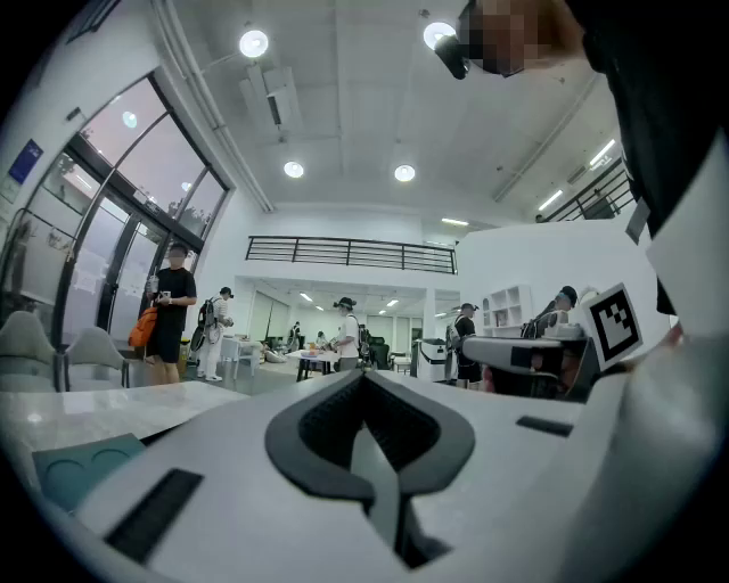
Estimate depth: the spot at pixel (366,315). Tell me briefly. -> I'd estimate 721cm.
Looking at this photo, what's the depth of the spot at pixel (390,245)? Tell me briefly. -> 483cm, roughly.
In this picture, how far from the camera is the spot at pixel (411,169)? Tell me briefly. -> The spot at pixel (411,169) sits about 361cm away.
